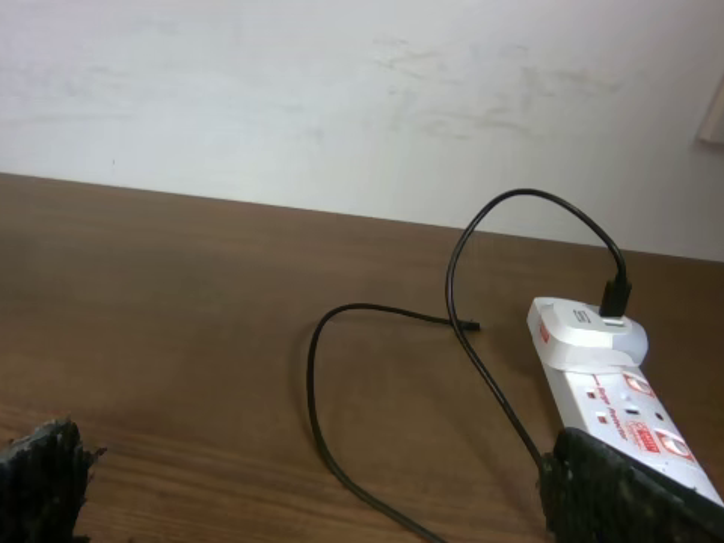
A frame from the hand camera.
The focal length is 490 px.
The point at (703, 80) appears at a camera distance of 53.7 cm.
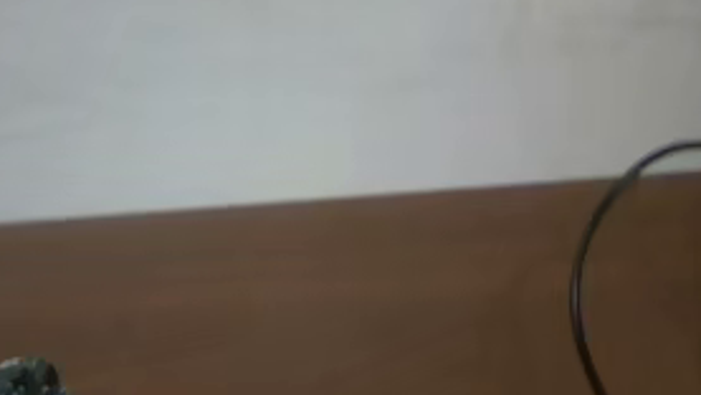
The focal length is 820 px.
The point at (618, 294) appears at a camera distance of 52.4 cm.
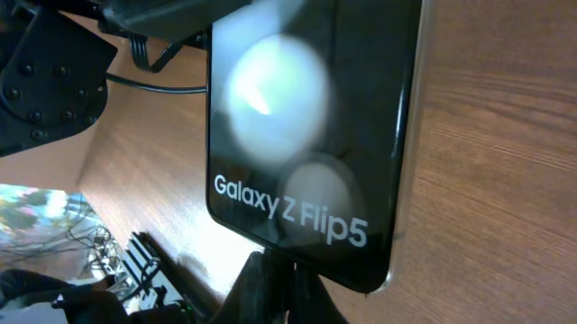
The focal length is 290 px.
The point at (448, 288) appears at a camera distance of 23.6 cm.
